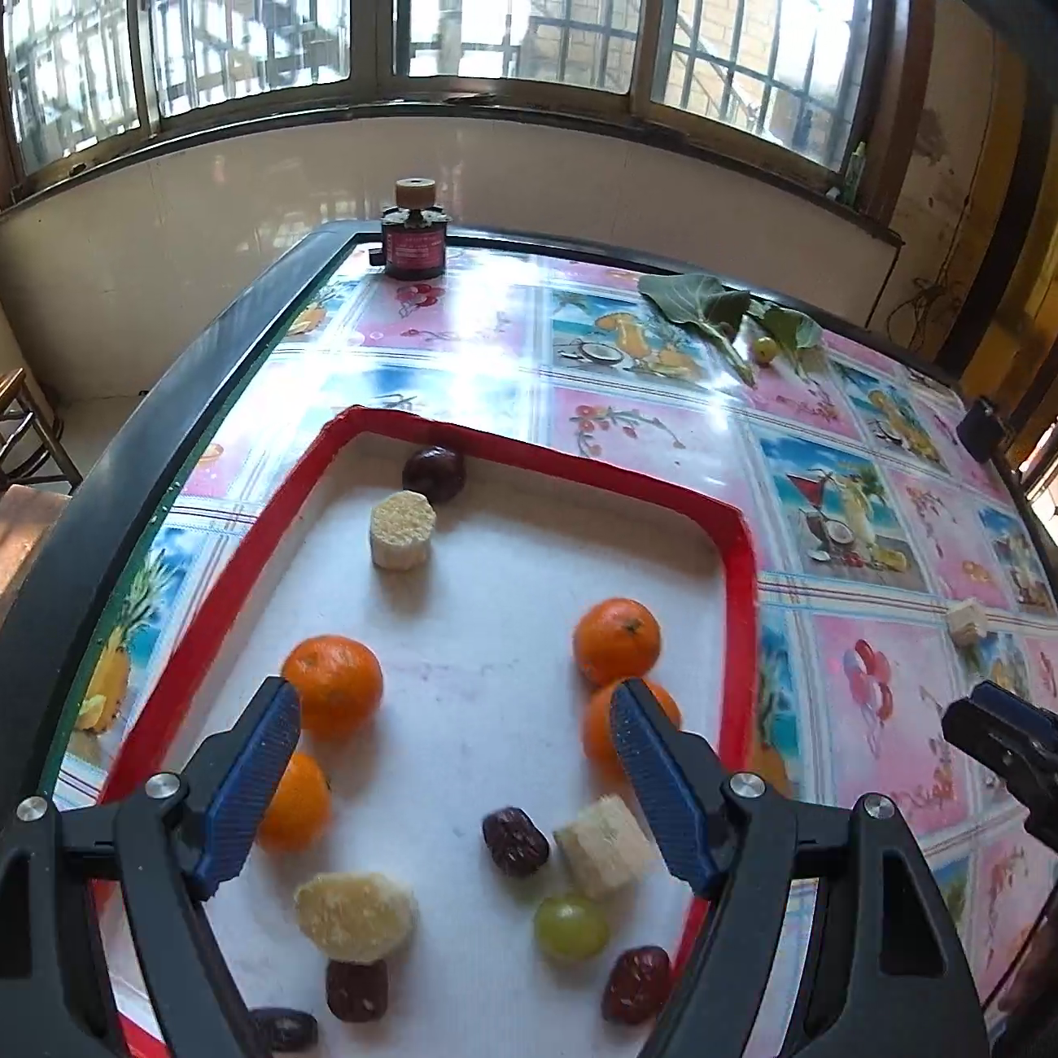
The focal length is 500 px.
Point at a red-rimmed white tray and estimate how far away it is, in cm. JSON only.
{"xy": [738, 570], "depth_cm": 19.1}
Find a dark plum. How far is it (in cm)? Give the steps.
Location: (434, 472)
Edges: (409, 456), (463, 487)
Size in pixels = √((463 − 409)² + (487 − 456)²) = 62 px
Physical size ≈ 2.7 cm
Distance from the camera = focal length × physical size / size in pixels = 500 × 2.7 / 62 = 21.8 cm
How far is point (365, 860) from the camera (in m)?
0.140
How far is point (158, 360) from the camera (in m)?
1.298
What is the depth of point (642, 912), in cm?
12.9
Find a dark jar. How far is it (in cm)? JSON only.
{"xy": [414, 237], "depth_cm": 34.4}
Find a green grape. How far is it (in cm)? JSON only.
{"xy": [570, 926], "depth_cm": 11.4}
